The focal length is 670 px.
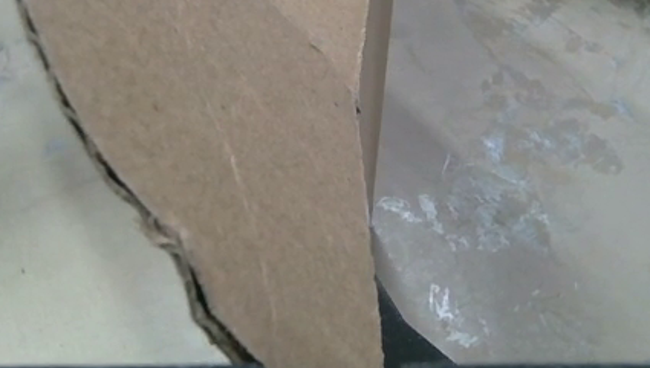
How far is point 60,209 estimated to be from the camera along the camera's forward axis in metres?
0.49

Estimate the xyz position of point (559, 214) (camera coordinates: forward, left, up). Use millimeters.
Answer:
(438, -156, -20)

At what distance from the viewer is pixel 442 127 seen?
49.5 cm

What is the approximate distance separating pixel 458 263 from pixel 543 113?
146 mm

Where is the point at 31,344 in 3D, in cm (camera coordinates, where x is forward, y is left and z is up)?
(43.1, 18.4, -10.0)

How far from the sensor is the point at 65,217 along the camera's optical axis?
1.605 feet

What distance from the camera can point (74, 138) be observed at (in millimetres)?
535

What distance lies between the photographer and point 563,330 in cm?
39.0

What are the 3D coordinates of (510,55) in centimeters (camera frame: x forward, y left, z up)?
(53.3, -15.2, 10.5)

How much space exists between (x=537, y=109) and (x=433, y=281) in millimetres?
167

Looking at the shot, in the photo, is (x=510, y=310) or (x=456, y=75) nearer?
(x=510, y=310)

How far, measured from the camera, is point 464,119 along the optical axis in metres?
0.50

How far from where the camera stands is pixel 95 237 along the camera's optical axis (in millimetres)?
474

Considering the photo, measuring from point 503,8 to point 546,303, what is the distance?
281 mm

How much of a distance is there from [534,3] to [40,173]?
1.413 feet

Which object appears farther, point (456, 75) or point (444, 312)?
point (456, 75)

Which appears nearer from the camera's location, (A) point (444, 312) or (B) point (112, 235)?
(A) point (444, 312)

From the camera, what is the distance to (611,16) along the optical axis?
546 mm

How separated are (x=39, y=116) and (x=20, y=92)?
0.131 ft

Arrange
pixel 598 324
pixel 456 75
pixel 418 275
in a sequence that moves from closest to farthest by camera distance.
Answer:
pixel 598 324, pixel 418 275, pixel 456 75

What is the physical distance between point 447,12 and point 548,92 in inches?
4.88

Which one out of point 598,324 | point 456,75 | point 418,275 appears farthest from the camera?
point 456,75

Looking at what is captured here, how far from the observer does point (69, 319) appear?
1.435 ft
